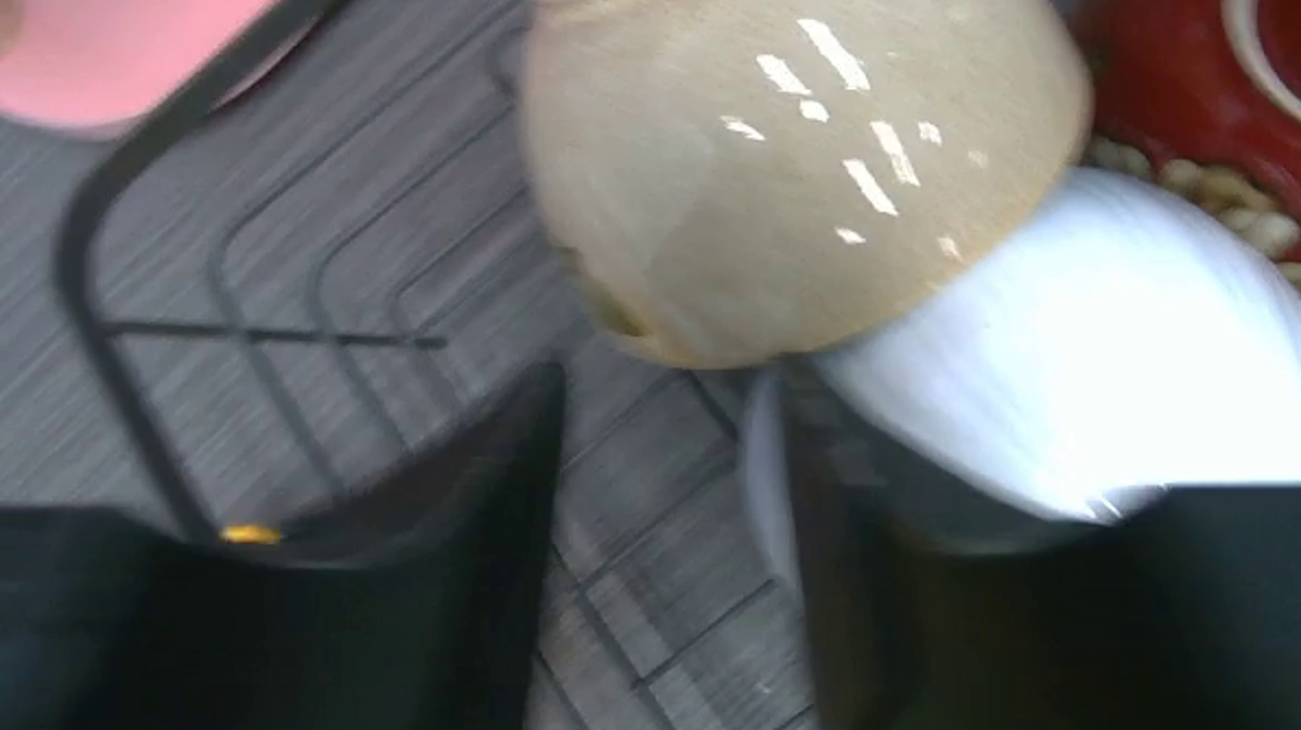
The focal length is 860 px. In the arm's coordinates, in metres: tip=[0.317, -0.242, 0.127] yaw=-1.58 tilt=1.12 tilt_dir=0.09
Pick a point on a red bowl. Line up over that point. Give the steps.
Red bowl: at (1240, 33)
Where the gripper would land: (682, 374)
Gap right in the picture ≈ 0.107 m
Gap up in the picture ≈ 0.066 m
Picture right, in the arm's axes = (cos(yaw), sin(yaw)) = (cos(-1.58), sin(-1.58)) = (-0.009, -1.000)
Picture up, in the arm's axes = (-sin(yaw), cos(yaw)) = (1.000, -0.009)
Move = gap right × picture right + gap up × picture up = 0.107 × (-0.009, -1.000) + 0.066 × (1.000, -0.009) = (0.065, -0.108) m
Goal = tip + move = (0.317, -0.242) + (0.065, -0.108) = (0.382, -0.350) m
Distance to move = √(0.065² + (-0.108)²) = 0.126 m
Lined up already (within 0.02 m)? 0.126 ≥ 0.02, so no
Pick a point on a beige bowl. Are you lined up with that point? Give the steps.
Beige bowl: at (803, 84)
Where the gripper would land: (682, 374)
Gap right in the picture ≈ 0.025 m
Gap up in the picture ≈ 0.042 m
Picture right, in the arm's axes = (cos(yaw), sin(yaw)) = (cos(-1.58), sin(-1.58)) = (-0.009, -1.000)
Picture up, in the arm's axes = (-sin(yaw), cos(yaw)) = (1.000, -0.009)
Move = gap right × picture right + gap up × picture up = 0.025 × (-0.009, -1.000) + 0.042 × (1.000, -0.009) = (0.042, -0.025) m
Goal = tip + move = (0.317, -0.242) + (0.042, -0.025) = (0.359, -0.267) m
Distance to move = √(0.042² + (-0.025)²) = 0.049 m
Lined up (within 0.02 m)? 0.049 ≥ 0.02, so no
